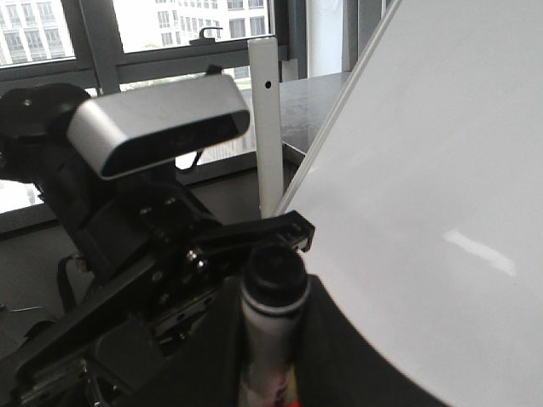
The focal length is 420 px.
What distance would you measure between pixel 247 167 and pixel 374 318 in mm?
629

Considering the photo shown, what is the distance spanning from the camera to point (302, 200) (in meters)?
0.597

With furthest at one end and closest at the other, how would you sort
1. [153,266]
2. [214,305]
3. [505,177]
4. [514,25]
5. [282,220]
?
[514,25], [505,177], [282,220], [153,266], [214,305]

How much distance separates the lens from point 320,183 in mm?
575

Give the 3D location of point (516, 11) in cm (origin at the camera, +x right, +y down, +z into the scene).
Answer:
(24.3, -19.1, 41.2)

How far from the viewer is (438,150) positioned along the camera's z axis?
43.8cm

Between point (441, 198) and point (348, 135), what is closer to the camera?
point (441, 198)

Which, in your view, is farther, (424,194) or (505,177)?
(424,194)

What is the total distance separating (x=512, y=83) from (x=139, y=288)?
0.387m

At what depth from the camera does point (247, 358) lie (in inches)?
3.80

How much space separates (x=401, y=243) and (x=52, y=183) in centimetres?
33.7

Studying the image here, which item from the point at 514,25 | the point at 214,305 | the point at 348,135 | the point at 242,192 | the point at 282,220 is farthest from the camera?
the point at 242,192

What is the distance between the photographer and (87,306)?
167 mm

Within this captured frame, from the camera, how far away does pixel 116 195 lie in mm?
205

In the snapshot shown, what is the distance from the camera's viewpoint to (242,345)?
0.304 feet

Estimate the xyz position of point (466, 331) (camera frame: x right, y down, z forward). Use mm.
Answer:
(167, 110, 362)

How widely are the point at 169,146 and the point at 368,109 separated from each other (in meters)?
0.411

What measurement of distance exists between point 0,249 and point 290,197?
1.619ft

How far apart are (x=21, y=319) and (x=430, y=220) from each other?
0.390 metres

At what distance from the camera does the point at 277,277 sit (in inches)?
3.50

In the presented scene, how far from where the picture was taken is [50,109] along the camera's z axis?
0.813 ft

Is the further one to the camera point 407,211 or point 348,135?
point 348,135

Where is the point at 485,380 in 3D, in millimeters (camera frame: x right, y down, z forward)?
(172, 142, 340)
